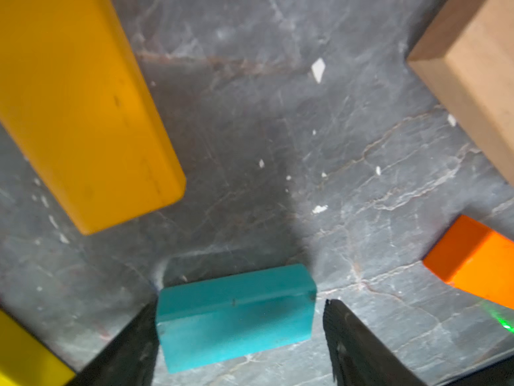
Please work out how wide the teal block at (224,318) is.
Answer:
3.3 centimeters
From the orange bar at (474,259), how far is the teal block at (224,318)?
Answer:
11.0 centimeters
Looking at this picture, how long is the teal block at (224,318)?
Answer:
5.9 centimeters
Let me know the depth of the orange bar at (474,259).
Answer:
9.7 centimeters
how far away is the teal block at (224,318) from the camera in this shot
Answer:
8.1 centimeters
